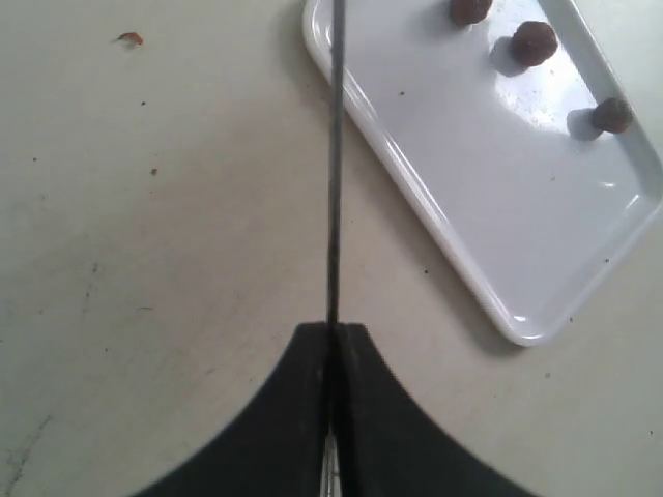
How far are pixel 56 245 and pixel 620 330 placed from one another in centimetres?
36.2

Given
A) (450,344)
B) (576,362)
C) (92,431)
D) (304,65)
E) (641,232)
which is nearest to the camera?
(92,431)

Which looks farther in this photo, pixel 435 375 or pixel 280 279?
pixel 435 375

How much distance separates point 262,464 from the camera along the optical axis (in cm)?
6.5

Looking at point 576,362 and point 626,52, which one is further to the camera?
point 626,52

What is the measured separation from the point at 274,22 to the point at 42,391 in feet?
0.72

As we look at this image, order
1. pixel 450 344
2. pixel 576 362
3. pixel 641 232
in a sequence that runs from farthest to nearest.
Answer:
pixel 641 232
pixel 576 362
pixel 450 344

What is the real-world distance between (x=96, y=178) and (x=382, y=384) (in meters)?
0.21

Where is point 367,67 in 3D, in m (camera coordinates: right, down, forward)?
(0.022, -0.094, 0.303)

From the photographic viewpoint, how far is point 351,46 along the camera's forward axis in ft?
0.98

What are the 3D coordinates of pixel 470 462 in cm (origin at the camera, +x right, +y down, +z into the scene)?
(1.8, 3.1, 6.7)

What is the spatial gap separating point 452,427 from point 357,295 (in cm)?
10.1

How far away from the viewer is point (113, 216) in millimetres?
248

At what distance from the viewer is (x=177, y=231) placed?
25.9 cm

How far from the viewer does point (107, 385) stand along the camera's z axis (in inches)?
9.56

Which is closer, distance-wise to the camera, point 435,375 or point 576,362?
point 435,375

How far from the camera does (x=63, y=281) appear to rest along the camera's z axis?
0.24 m

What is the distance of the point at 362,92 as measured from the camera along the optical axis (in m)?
0.30

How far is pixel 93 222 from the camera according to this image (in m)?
0.24

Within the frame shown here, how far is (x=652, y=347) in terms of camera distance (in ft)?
1.23

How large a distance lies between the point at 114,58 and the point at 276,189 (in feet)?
0.34

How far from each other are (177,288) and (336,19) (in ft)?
0.58

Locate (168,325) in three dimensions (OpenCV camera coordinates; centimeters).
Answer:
(-8.0, 5.0, 25.4)
